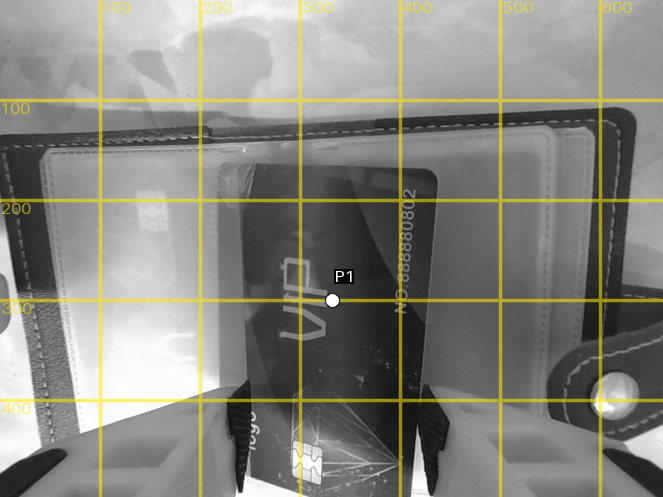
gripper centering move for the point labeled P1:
0.000 m left / 0.021 m up
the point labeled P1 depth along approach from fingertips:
0.012 m
